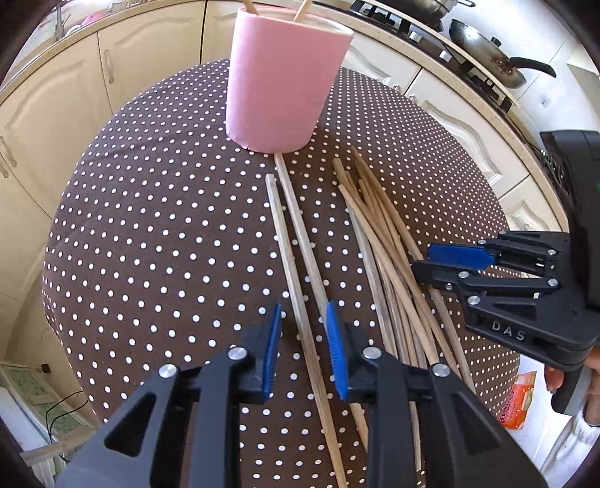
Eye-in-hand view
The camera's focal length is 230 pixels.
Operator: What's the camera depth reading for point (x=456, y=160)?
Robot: 27.8 cm.
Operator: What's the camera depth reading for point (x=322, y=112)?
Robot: 22.8 cm.
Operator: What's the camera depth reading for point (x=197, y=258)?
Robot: 14.4 cm.
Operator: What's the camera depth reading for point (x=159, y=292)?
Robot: 12.9 cm.
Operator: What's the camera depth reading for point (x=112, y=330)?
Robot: 10.8 cm.
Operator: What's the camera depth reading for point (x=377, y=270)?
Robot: 17.0 cm.
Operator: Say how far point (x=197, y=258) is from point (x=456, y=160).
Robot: 36.8 cm.
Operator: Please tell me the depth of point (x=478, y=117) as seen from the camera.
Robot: 37.4 cm.
